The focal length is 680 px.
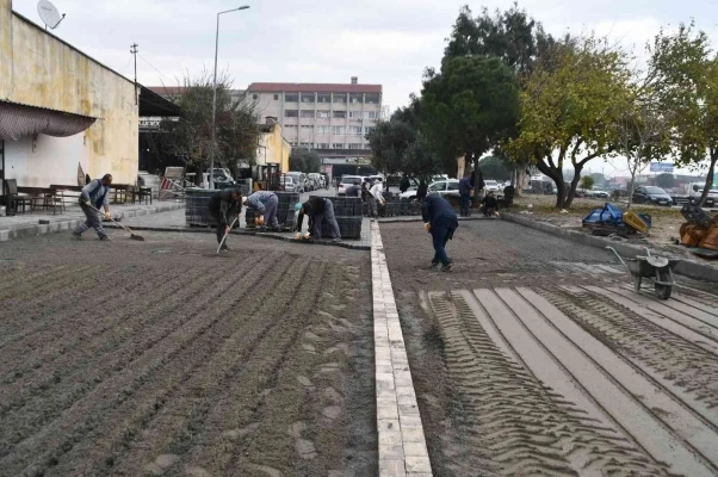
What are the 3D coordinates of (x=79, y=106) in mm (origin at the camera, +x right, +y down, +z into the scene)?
(-9391, -4427, 22946)

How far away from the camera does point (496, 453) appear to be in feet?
12.6

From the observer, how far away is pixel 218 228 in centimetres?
1223

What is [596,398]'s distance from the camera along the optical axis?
15.7 feet

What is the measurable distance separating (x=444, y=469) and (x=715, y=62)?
96.5 feet

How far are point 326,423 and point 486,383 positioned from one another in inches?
57.9

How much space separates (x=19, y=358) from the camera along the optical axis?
5.06 meters

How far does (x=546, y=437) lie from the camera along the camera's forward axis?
4.07m

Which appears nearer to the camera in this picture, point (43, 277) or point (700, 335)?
point (700, 335)

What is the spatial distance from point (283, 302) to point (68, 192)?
1717 centimetres

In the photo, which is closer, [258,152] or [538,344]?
[538,344]

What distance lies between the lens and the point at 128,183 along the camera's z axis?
92.9 ft

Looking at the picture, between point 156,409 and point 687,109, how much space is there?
27.3 m

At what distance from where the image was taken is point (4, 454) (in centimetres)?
347

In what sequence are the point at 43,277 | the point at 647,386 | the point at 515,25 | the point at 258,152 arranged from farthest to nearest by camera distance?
the point at 258,152 > the point at 515,25 > the point at 43,277 > the point at 647,386

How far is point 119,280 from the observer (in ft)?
28.3

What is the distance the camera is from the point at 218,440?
379 centimetres

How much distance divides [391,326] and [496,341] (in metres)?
1.01

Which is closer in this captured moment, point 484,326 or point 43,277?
point 484,326

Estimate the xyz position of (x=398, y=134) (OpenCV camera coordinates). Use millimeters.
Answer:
(2679, -6996, 45702)

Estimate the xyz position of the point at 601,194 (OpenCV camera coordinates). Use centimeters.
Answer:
(1950, -350, 5474)

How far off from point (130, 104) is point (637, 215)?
2019 cm

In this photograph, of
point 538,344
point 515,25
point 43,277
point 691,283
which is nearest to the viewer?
point 538,344
